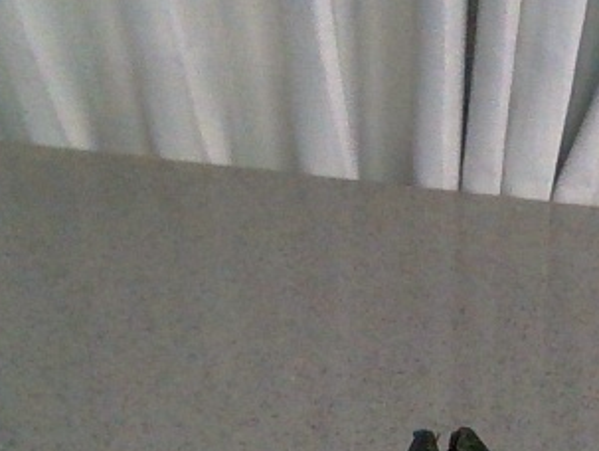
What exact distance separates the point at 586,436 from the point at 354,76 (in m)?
0.35

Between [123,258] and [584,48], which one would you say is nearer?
[584,48]

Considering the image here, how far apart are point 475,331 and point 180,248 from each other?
233 mm

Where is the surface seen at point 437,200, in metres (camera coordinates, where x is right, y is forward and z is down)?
(0.113, 0.635, -0.020)

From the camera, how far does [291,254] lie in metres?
0.58

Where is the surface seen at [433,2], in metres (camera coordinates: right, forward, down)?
(0.095, 0.558, -0.156)

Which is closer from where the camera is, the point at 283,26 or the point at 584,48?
the point at 584,48

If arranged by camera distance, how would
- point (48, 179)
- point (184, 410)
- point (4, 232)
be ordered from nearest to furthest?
1. point (184, 410)
2. point (4, 232)
3. point (48, 179)

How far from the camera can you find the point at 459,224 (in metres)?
0.60

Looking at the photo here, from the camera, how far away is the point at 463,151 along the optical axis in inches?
25.01

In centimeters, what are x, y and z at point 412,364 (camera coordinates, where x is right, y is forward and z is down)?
(6.7, 46.0, 8.3)

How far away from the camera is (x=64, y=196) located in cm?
68.4

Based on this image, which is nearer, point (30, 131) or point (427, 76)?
point (427, 76)

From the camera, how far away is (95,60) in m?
0.72

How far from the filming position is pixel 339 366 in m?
0.46

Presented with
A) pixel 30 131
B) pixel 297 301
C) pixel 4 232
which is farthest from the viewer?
pixel 30 131

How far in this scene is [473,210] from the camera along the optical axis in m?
0.61

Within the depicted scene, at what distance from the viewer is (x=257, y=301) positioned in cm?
52.8

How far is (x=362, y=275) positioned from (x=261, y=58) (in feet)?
0.72

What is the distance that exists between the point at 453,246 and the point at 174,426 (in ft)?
0.81

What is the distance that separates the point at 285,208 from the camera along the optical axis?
2.100 ft

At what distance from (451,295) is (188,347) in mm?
173

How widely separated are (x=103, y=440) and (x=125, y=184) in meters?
0.31
